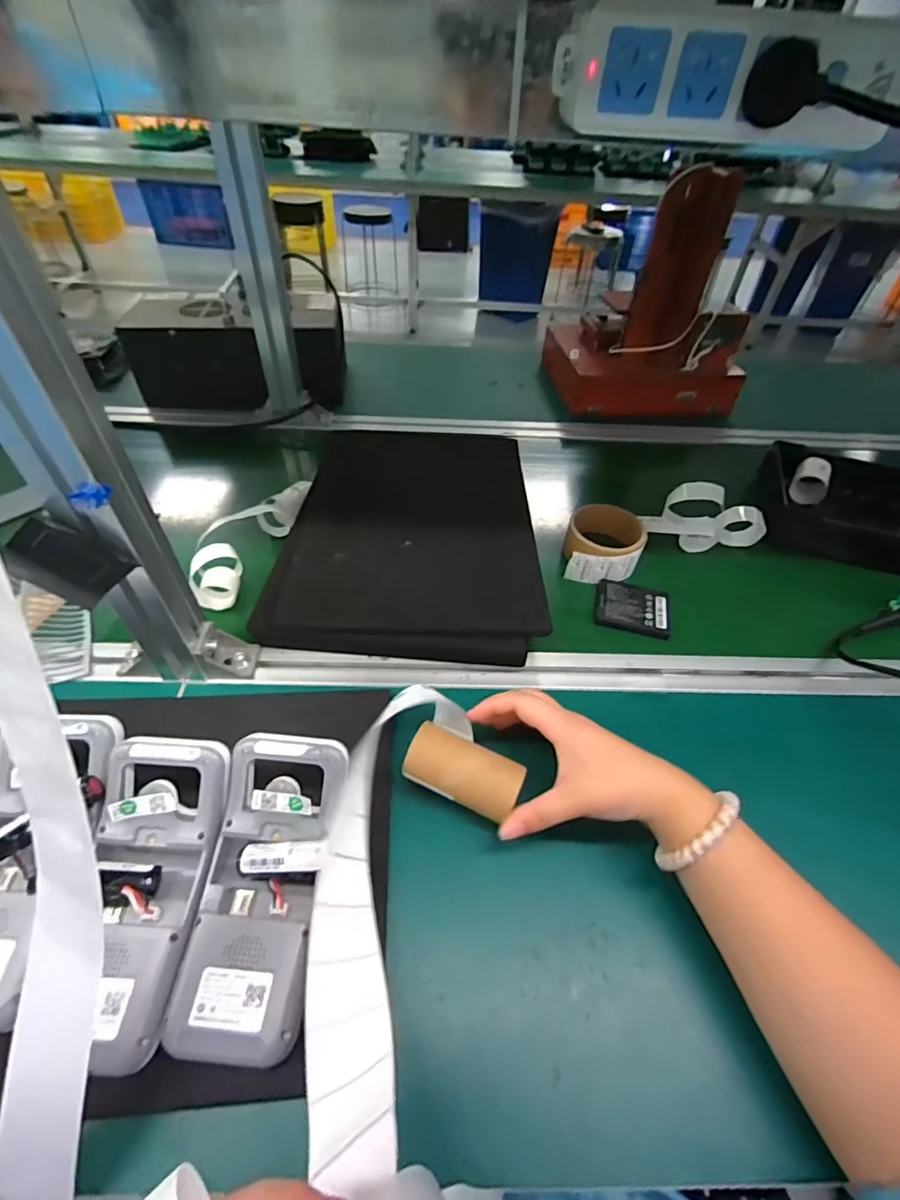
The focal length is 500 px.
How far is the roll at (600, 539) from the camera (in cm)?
56.3
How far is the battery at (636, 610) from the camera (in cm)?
53.1
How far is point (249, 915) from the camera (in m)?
0.29
